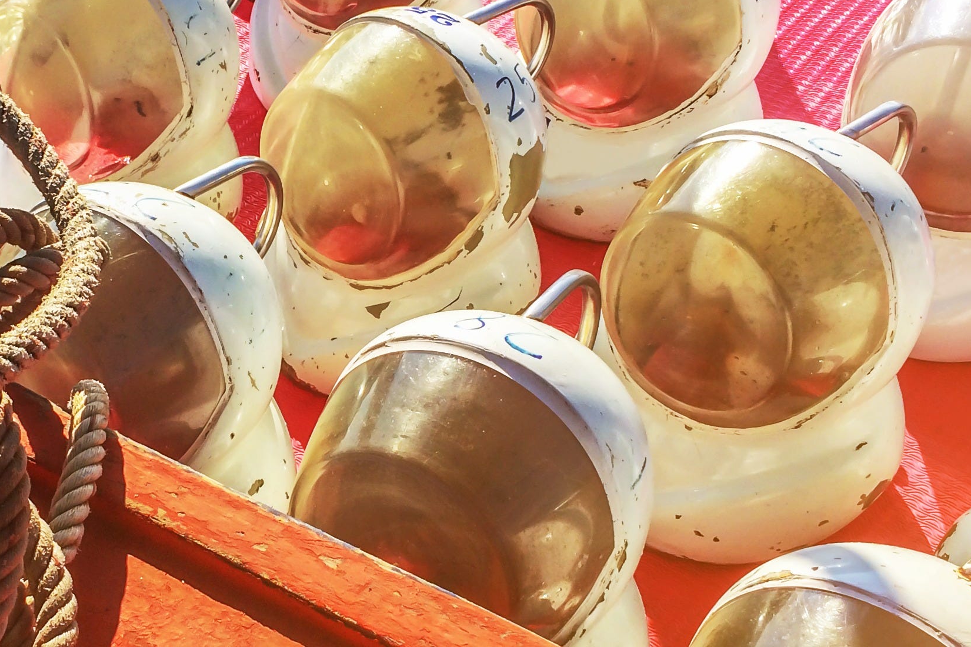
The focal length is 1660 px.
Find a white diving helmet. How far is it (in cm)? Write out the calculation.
Location: (767, 331)
Edges: (740, 561), (794, 124)
Apparent size = √((794 - 740)² + (561 - 124)²) = 440 px
Actual size ≈ 44.0 cm
Distance from the camera = focal length × actual size / apparent size = 1660 × 44.0 / 440 = 166.0 cm
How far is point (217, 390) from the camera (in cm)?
152.1
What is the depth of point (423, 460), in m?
1.359
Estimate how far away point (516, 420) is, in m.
1.346
